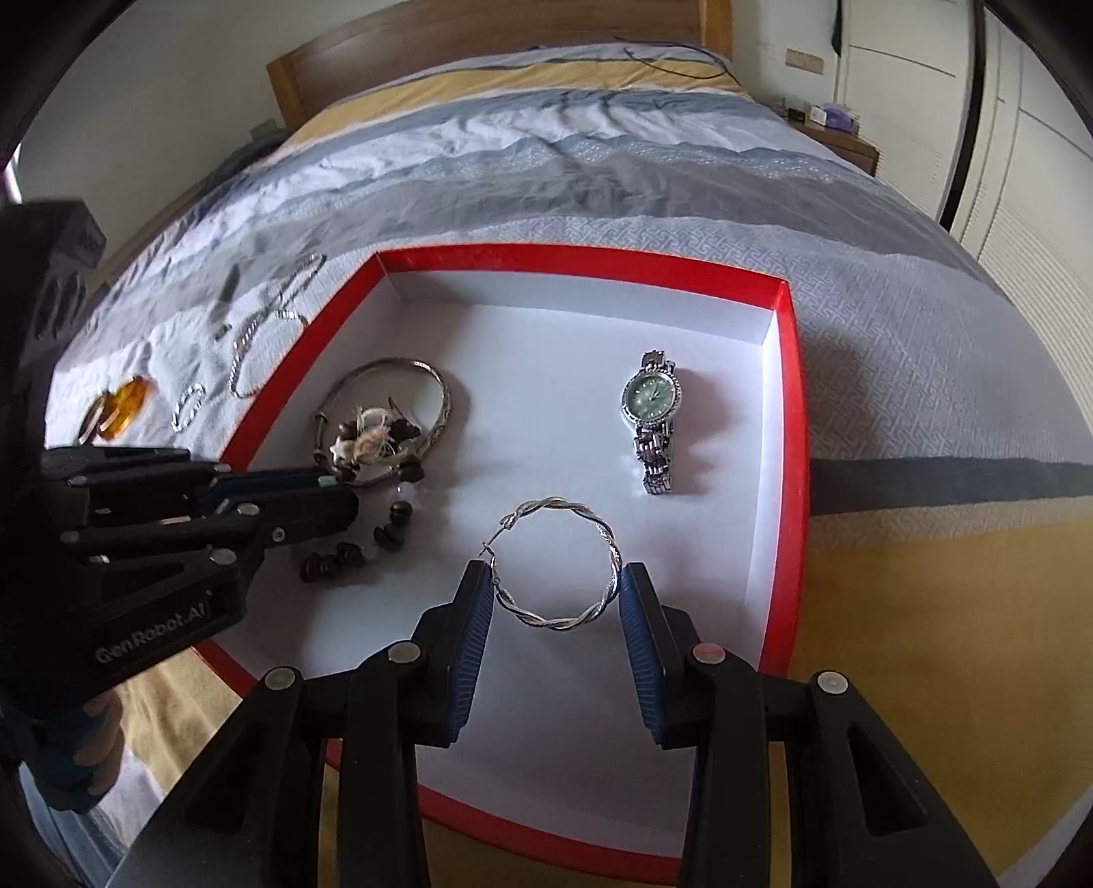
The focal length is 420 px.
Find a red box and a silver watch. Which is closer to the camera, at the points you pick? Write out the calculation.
Red box: at (796, 409), depth ≈ 11.5 cm
Silver watch: at (652, 417), depth ≈ 15.1 cm
Comparison: 11.5 < 15.1
Closer: red box
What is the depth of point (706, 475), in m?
0.144
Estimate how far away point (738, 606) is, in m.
0.119
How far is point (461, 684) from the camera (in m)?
0.073
